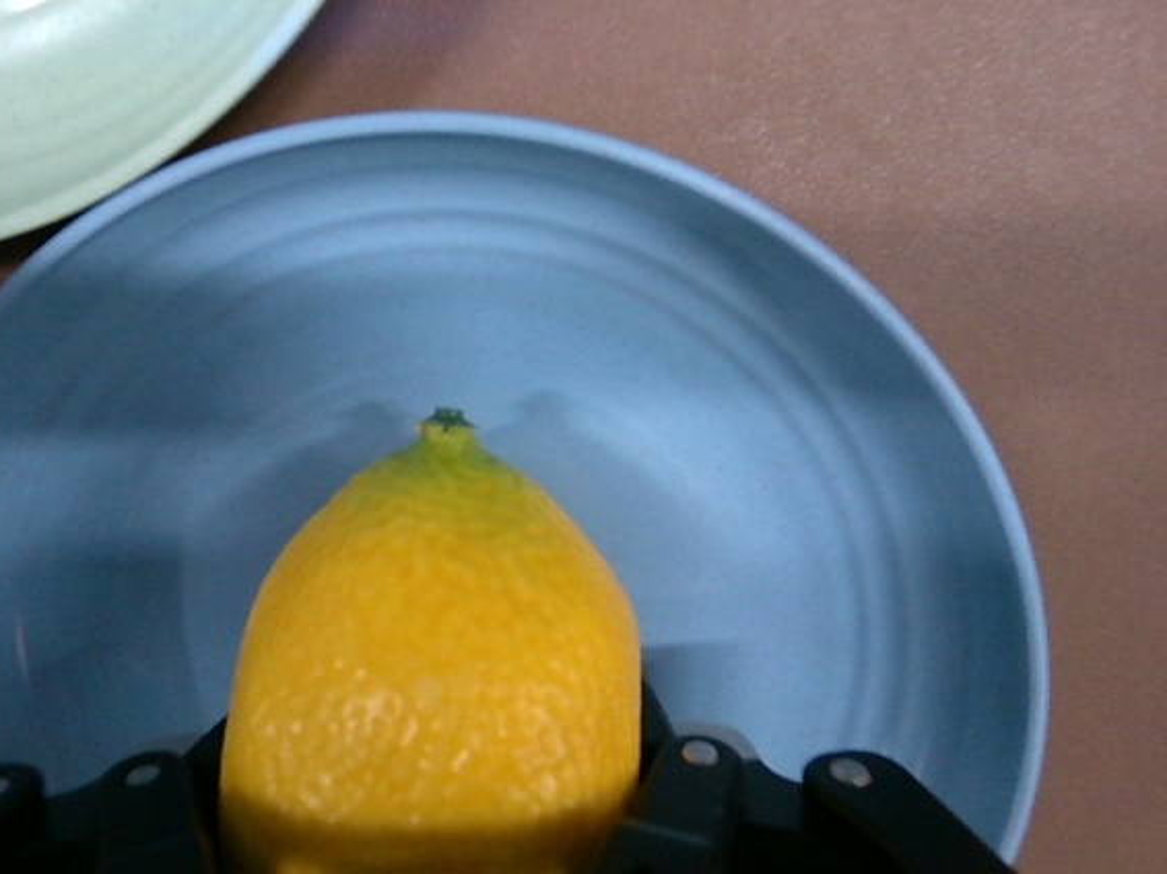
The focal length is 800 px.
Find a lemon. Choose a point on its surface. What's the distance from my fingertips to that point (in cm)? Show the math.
Where the fingertips would meet: at (459, 673), depth ≈ 16.4 cm
Lemon: at (436, 703), depth ≈ 9.3 cm
Ahead = object depth - fingertip depth = 9.3 - 16.4 = -7.1 cm
Right of the fingertips ≈ 0.2 cm
Down from the fingertips ≈ -2.2 cm
Distance = sqrt(ahead^2 + right^2 + down^2) = sqrt((-7.1)^2 + 0.2^2 + (-2.2)^2) = 7.4 cm
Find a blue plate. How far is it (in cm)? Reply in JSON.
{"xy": [244, 328], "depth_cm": 13.7}
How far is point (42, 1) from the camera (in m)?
0.130
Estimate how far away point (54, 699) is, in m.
0.152
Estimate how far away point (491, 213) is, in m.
0.128
